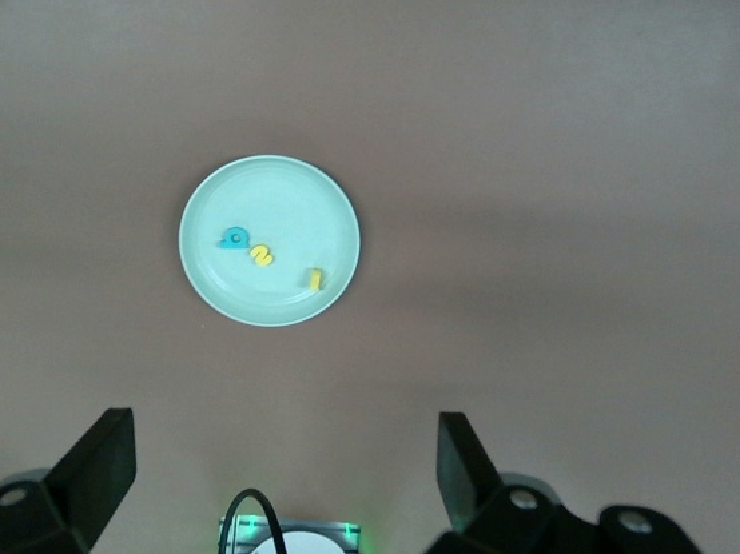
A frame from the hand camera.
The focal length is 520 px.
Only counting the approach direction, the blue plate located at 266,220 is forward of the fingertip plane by 17 inches.
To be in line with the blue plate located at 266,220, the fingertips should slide 2 inches to the left.
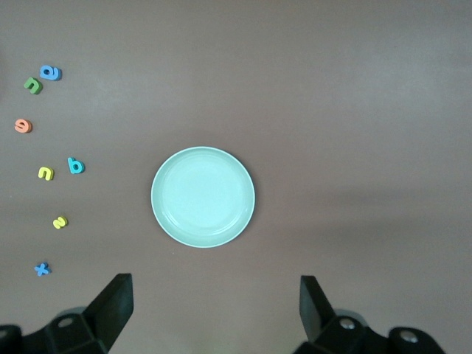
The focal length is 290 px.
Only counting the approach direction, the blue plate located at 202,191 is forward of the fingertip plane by 16 inches.
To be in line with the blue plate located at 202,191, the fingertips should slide 2 inches to the left.
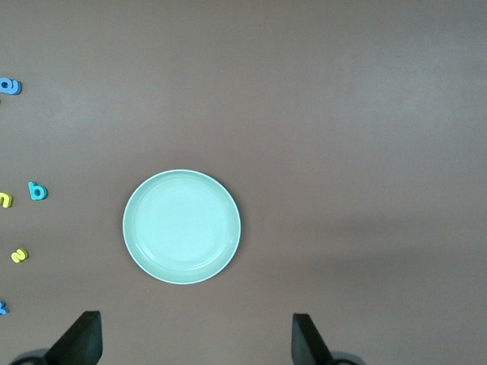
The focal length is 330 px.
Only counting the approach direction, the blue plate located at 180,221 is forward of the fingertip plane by 16 inches.
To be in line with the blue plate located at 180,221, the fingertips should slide 2 inches to the left.
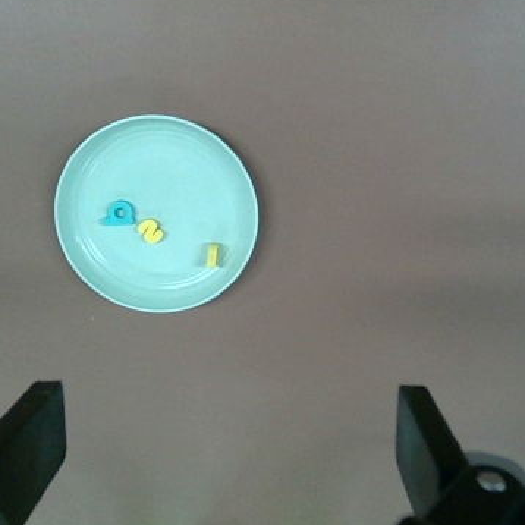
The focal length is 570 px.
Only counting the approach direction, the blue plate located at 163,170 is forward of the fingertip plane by 16 inches.
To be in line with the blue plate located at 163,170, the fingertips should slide 4 inches to the left.
